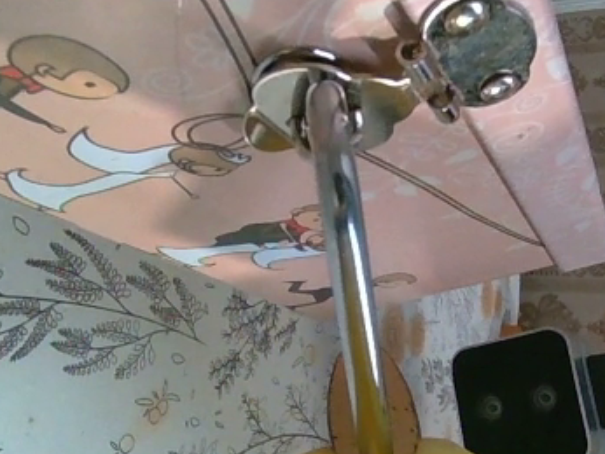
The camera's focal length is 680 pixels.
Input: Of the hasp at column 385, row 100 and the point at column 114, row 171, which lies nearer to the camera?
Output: the hasp at column 385, row 100
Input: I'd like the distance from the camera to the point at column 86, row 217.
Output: 0.133 meters
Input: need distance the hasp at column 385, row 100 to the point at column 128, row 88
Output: 0.034 meters
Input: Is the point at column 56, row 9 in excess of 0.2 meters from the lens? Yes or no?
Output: no
